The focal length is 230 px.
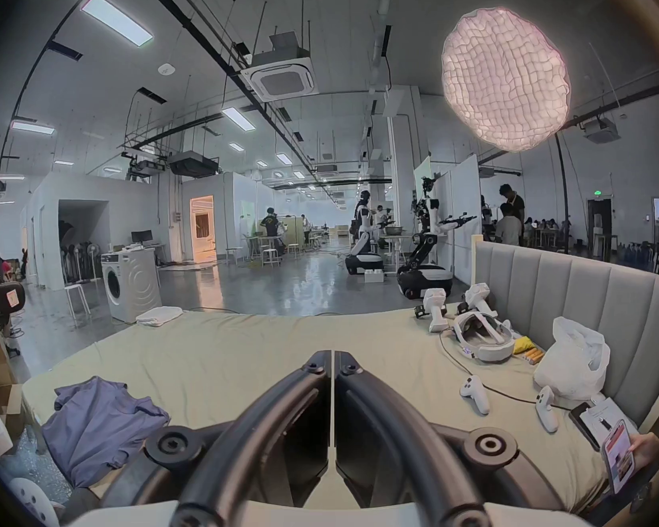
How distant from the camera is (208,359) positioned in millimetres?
736

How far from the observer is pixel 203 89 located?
14.145ft

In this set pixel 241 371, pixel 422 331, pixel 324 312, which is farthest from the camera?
pixel 324 312

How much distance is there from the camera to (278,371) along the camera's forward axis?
0.692 metres

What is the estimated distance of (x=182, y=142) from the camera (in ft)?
19.331

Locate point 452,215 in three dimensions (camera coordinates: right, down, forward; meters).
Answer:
(1.956, -0.754, 3.217)

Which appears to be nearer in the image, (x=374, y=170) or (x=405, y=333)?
(x=405, y=333)

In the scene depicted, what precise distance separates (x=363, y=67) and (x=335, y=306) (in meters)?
5.784

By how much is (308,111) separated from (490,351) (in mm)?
8065

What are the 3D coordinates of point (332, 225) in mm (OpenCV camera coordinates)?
(110, -1245, 7412)

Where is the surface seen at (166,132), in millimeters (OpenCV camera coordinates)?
(-4079, -3188, 4044)

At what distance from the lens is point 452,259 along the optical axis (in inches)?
133.61

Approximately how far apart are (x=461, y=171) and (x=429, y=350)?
2.892 m

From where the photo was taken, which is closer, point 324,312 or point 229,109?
point 324,312

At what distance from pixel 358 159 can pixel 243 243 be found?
16.067 feet

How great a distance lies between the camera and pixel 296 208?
7.361m

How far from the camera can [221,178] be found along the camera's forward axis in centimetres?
657.7

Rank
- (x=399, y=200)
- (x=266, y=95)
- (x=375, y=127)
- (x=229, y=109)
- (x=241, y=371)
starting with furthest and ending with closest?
(x=375, y=127)
(x=399, y=200)
(x=229, y=109)
(x=266, y=95)
(x=241, y=371)

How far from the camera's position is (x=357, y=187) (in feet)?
23.893

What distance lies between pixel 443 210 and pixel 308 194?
4806 mm

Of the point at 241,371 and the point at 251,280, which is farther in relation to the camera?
the point at 251,280

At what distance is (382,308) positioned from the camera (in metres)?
2.508

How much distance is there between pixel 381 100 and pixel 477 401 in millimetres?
7458
